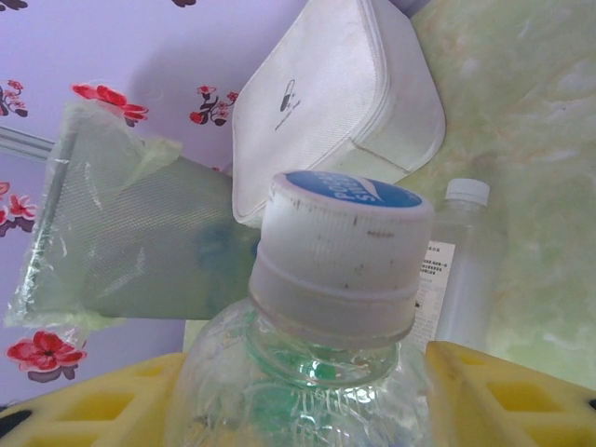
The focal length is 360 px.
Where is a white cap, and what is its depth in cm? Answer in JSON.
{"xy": [336, 277], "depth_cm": 7.5}
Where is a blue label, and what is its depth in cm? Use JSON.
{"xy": [340, 186], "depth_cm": 8.3}
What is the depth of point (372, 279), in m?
0.07
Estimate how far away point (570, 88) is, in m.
0.27
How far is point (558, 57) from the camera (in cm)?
27.7
